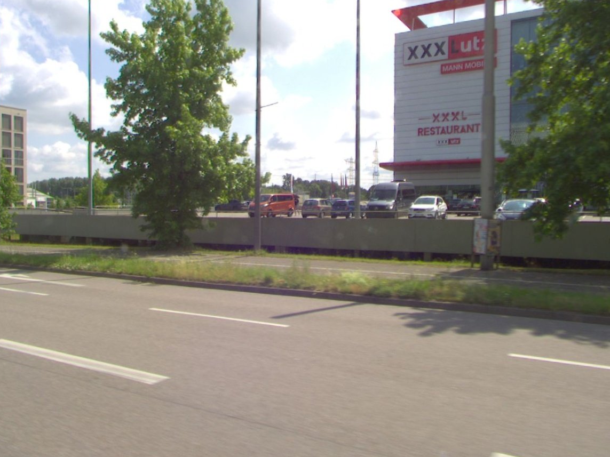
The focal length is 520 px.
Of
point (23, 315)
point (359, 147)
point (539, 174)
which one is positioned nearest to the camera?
point (23, 315)

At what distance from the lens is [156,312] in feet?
28.3

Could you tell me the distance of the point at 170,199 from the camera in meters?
20.1

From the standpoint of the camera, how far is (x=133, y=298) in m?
10.2

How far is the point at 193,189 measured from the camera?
66.4 ft

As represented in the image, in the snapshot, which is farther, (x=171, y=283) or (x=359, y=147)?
(x=359, y=147)

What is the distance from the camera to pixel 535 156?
13.9 meters

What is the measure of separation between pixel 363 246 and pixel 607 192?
1026cm

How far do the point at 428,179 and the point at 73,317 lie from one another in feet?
228

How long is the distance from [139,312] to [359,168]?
51.0 feet

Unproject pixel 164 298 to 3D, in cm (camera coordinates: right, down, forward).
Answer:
(-277, 132, 1017)

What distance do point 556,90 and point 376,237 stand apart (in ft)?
29.8

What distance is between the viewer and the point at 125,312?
28.1ft

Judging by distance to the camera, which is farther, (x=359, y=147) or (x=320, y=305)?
(x=359, y=147)

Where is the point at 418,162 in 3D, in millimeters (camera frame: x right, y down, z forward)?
(14715, -8253, 68782)

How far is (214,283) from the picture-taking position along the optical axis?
11.8 m

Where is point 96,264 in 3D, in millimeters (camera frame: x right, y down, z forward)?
(-5879, 978, 14527)

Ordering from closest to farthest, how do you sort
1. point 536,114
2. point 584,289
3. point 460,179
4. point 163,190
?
point 584,289 → point 536,114 → point 163,190 → point 460,179

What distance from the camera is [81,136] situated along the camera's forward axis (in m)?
18.6

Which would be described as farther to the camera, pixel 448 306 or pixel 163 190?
pixel 163 190

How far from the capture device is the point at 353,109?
22.9m

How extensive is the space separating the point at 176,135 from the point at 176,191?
2.94 meters

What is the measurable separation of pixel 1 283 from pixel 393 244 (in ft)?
47.3
